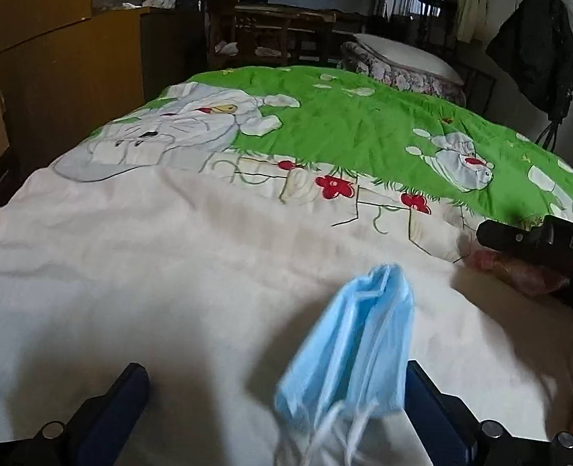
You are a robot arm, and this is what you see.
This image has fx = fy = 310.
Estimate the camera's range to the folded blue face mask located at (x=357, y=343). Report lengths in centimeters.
10.0 centimeters
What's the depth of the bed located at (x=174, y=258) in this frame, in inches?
5.9 inches
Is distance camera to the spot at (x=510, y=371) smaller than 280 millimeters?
Yes
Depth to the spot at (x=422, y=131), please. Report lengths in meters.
0.352 meters
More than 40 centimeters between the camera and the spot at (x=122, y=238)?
No
